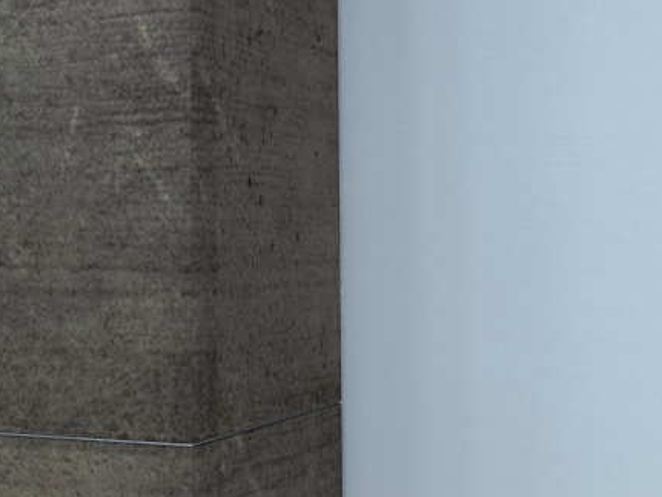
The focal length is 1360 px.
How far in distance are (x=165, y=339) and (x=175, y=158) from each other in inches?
7.4

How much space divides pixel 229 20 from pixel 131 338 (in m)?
0.36

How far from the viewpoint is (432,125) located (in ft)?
5.67

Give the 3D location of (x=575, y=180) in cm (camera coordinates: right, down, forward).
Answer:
(30, -8, 166)

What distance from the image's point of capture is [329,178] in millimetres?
1745

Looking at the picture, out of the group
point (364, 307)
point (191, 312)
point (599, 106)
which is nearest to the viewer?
point (191, 312)

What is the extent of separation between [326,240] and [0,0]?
51 centimetres

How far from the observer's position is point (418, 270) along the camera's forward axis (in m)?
1.74

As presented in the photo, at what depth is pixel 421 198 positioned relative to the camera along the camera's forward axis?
1734 mm

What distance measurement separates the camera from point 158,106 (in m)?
1.42

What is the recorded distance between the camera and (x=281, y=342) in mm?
1606

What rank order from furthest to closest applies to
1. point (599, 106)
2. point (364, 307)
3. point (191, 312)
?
point (364, 307)
point (599, 106)
point (191, 312)

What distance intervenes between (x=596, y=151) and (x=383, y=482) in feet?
1.63

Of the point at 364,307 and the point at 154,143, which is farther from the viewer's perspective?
the point at 364,307

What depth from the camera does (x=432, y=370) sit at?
1.73m

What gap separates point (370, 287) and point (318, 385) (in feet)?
0.48

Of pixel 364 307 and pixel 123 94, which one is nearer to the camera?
pixel 123 94

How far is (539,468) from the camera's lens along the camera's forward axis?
5.52 ft

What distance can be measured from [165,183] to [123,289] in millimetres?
121

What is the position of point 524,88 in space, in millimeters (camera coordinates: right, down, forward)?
(239, -199, 1682)

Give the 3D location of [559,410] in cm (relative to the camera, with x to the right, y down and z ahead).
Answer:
(27, 19, 167)

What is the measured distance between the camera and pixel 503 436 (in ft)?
5.57

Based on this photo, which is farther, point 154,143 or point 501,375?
point 501,375
